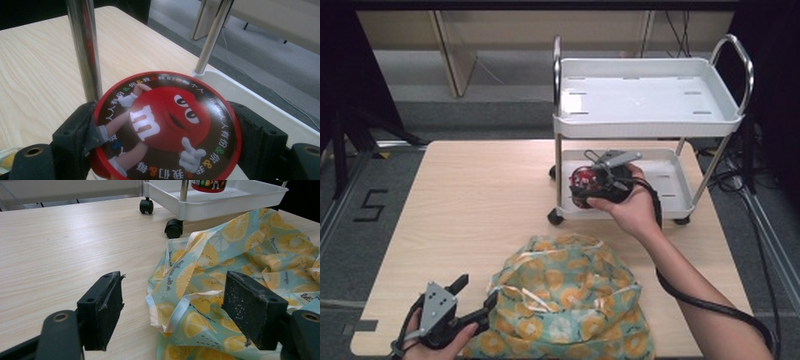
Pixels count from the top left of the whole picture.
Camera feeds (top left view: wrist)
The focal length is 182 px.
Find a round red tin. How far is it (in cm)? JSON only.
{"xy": [167, 133], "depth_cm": 7.5}
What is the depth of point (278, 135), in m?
0.066
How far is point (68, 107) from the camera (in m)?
0.283
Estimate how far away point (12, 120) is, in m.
0.257
